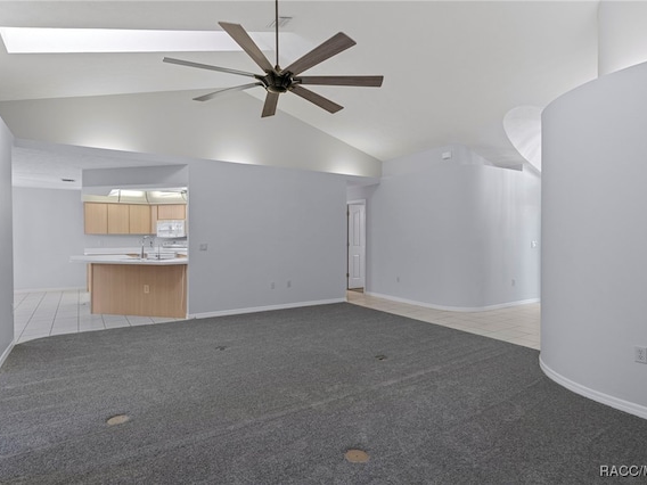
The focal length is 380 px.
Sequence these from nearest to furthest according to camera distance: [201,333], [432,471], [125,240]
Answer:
[432,471], [201,333], [125,240]

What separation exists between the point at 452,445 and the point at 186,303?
4703 millimetres

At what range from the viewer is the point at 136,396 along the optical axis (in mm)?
3023

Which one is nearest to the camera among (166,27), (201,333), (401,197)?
(166,27)

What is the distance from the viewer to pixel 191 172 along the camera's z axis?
589 centimetres

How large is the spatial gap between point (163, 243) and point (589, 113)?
8592 millimetres

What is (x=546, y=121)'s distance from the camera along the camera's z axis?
11.6 ft

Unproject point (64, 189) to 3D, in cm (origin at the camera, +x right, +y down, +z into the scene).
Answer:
(-623, -127, 905)

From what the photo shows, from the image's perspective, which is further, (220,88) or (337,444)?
(220,88)

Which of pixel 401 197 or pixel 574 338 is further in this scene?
pixel 401 197

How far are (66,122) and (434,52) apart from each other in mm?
4988

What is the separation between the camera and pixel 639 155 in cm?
269

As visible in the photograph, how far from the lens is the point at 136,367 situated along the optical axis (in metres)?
3.71

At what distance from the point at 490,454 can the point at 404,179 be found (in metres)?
5.84

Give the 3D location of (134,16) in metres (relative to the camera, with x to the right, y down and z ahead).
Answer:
(-1.81, -2.17, 3.62)

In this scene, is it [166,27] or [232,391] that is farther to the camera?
[166,27]

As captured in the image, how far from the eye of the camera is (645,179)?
105 inches

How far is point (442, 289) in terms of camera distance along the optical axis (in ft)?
22.1

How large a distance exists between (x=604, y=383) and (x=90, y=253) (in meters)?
9.91

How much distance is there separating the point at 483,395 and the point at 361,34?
4.05 m

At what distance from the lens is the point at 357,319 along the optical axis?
587cm

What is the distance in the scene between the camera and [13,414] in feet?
8.85

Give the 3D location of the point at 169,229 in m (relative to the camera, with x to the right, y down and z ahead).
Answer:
(-3.49, -0.30, 8.53)
